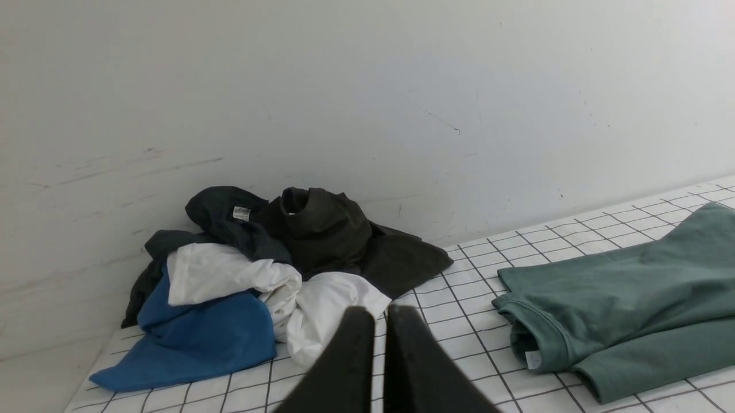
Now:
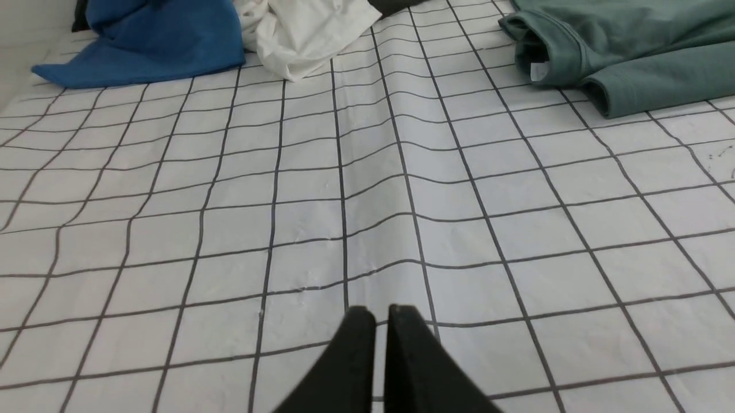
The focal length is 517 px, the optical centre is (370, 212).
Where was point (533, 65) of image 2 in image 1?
[527, 353]
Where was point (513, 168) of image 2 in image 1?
out of view
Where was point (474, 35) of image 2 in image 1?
[472, 315]
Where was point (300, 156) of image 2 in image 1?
out of view
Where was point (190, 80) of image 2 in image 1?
[228, 377]
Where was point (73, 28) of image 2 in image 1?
[122, 324]
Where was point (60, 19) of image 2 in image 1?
[111, 316]
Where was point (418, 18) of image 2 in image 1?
[422, 299]
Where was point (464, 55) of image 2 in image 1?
[467, 338]
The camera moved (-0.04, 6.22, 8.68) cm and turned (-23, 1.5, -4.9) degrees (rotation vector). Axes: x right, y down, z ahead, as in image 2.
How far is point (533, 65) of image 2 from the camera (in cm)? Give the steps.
Match in image 1: (527, 353)
Lens distortion: small
Without the rotation = (527, 353) rotated by (23, -1.5, 4.9) degrees = (504, 154)
Disparity in y = 154 - 65 = 89 px
Pixels from centre = 154 - 212 = -58 px
Depth = (focal length * move down - pixels from centre * move ahead) / disparity = (517 * 6.22 - (-58) * 8.68) / 89 = (3215.74 - (-503.44)) / 89 = 3719.18 / 89 = 41.8 cm
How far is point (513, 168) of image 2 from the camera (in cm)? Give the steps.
Match in image 1: out of view, so can't triangulate
Estimated depth: about 36.2 cm
